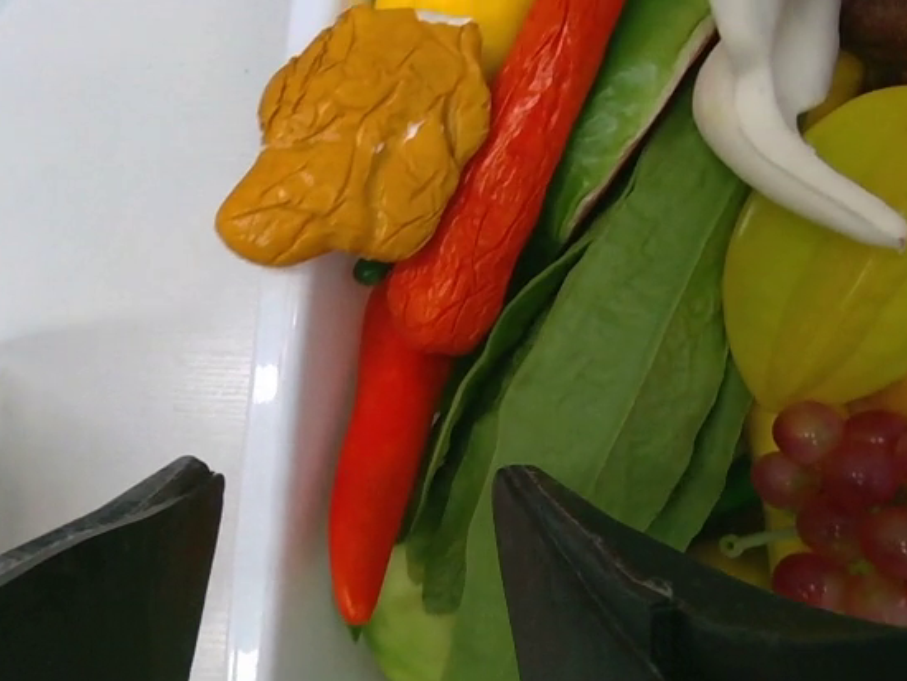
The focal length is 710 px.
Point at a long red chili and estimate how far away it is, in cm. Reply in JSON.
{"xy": [403, 375], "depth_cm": 23.8}
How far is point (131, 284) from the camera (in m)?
0.385
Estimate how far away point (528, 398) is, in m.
0.215
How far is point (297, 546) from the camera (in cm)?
21.7
